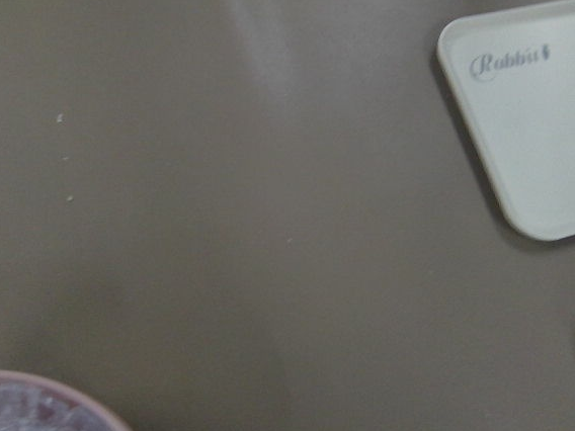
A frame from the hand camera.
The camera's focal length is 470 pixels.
<question>What is the distance between the camera and pixel (291, 312)?
A) 36.8 centimeters
B) 19.1 centimeters</question>
<answer>A</answer>
<question>Between pixel (420, 126) and pixel (284, 268), what's the distance?
A) 5.1 centimeters
B) 9.5 centimeters
C) 17.6 centimeters
D) 32.7 centimeters</question>
<answer>C</answer>
<question>i need the depth for pixel (420, 126)
A) 42.0 centimeters
B) 399.8 centimeters
C) 188.6 centimeters
D) 89.0 centimeters</question>
<answer>A</answer>
<question>I need to know if pixel (430, 233) is closer than 30 centimeters to the camera.
A) Yes
B) No</question>
<answer>B</answer>
<question>How far away from the viewer does pixel (284, 268) sit?
A) 55.0 centimeters
B) 80.4 centimeters
C) 37.6 centimeters</question>
<answer>C</answer>
<question>Does the camera see pixel (10, 336) at a greater distance than pixel (496, 112)?
A) No
B) Yes</question>
<answer>A</answer>
<question>Say the depth of pixel (461, 230).
A) 39.8 centimeters
B) 80.8 centimeters
C) 19.6 centimeters</question>
<answer>A</answer>
<question>Report the point-to-point distance between pixel (461, 230) and pixel (10, 336).
A) 65.5 centimeters
B) 11.2 centimeters
C) 36.3 centimeters
D) 20.2 centimeters</question>
<answer>C</answer>
